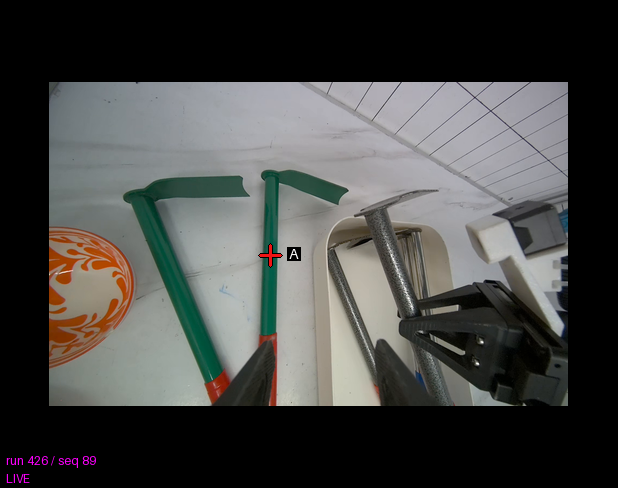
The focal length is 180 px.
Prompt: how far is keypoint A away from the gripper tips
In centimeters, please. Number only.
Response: 18.8

